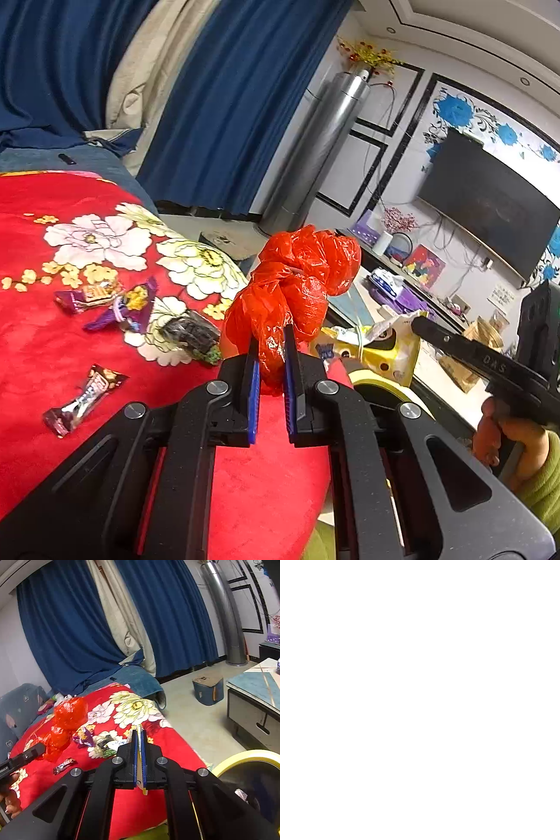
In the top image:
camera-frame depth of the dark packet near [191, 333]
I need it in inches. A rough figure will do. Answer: 10
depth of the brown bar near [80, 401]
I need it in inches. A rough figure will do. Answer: 5
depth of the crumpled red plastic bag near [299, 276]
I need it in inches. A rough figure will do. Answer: 6
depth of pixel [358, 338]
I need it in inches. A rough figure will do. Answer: 9
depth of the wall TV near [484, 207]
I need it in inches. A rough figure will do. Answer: 63
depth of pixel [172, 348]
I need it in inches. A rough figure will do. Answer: 10
